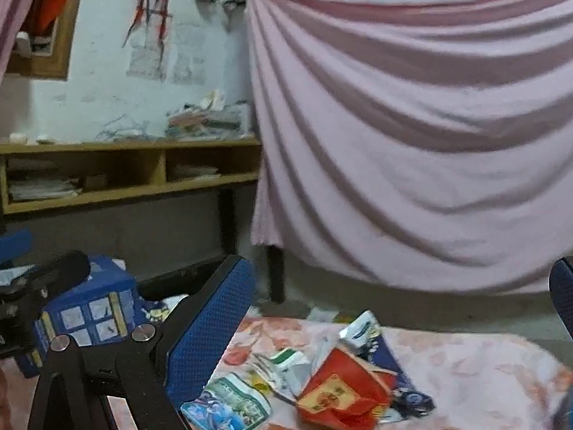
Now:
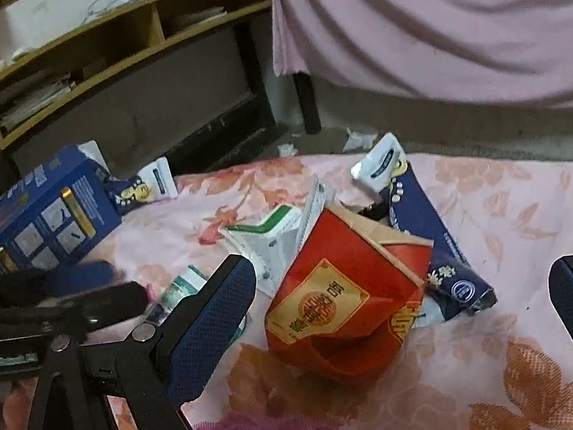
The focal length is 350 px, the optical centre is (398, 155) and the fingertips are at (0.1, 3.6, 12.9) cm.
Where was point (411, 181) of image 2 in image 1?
[382, 342]
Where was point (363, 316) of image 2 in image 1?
[356, 406]
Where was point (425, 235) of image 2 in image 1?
[392, 370]
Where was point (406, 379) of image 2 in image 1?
out of view
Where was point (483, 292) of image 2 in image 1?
[426, 399]
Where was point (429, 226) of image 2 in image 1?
[393, 368]
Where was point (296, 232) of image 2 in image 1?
[304, 364]
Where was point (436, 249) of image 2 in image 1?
[397, 379]
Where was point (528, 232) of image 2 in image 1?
[458, 374]
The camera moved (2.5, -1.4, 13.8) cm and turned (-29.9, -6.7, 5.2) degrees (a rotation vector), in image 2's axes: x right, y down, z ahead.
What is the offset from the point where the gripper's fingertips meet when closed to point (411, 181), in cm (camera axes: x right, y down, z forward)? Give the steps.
In image 1: (382, 342)
Lens distortion: too large to triangulate
Estimated depth ≈ 23.3 cm
Right of the camera = (x − centre x) × depth / focal length = (411 − 398) × 23.3 / 350 = 0.9 cm
Down from the camera = (y − centre y) × depth / focal length = (181 − 155) × 23.3 / 350 = 1.7 cm
Offset = (right, down, depth) − fingertips = (0.9, 1.7, 23.3) − (0.1, 3.6, 12.9) = (0.8, -1.9, 10.4) cm
Between the fingers? no
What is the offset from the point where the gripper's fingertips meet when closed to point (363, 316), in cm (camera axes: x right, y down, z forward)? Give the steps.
In image 1: (356, 406)
Lens distortion: too large to triangulate
Estimated depth ≈ 14.4 cm
Right of the camera ≈ -1.6 cm
Down from the camera ≈ 7.1 cm
Offset = (right, down, depth) − fingertips = (-1.6, 7.1, 14.4) − (0.1, 3.6, 12.9) = (-1.7, 3.5, 1.5) cm
Between the fingers? no
